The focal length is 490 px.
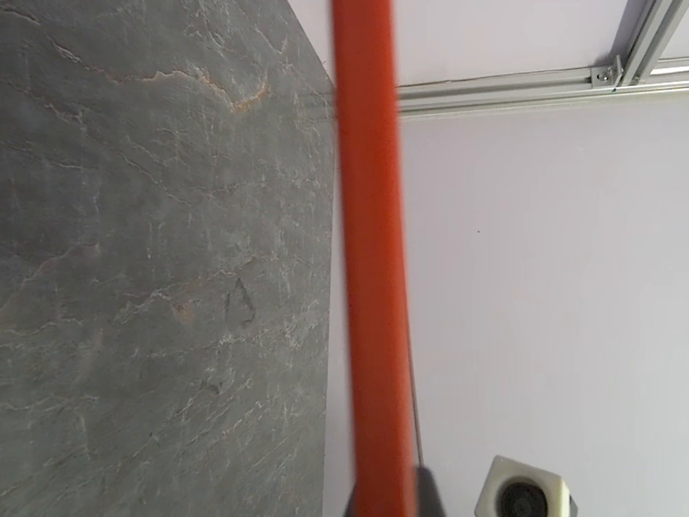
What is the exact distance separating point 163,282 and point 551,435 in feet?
1.677

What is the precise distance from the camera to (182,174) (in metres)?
0.311

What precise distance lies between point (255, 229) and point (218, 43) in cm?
13.8

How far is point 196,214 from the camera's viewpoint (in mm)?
326

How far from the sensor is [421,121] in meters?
0.696

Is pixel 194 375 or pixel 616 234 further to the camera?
pixel 616 234

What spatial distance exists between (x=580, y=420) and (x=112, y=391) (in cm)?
54.2

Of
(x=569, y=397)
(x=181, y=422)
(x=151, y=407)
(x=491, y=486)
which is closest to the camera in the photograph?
(x=491, y=486)

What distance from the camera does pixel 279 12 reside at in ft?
1.519

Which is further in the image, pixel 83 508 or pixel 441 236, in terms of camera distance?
pixel 441 236

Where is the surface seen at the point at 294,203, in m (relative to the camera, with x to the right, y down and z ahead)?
(-0.049, -0.054, 0.500)

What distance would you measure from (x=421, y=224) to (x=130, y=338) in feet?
1.548

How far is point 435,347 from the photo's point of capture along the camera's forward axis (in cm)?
65.1

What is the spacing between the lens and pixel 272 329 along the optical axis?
445 millimetres

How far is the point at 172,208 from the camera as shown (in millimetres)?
303

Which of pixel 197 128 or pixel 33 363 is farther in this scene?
pixel 197 128

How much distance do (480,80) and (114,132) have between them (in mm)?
535

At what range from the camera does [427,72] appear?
2.126 ft

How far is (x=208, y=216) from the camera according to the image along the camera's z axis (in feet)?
1.119

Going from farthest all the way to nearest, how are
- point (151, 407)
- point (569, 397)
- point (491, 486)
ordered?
point (569, 397), point (151, 407), point (491, 486)

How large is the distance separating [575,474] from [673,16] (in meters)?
0.497

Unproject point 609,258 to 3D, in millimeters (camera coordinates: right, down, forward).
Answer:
(343, -2, 608)

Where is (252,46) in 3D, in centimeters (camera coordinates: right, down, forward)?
(-7.6, -16.7, 40.5)
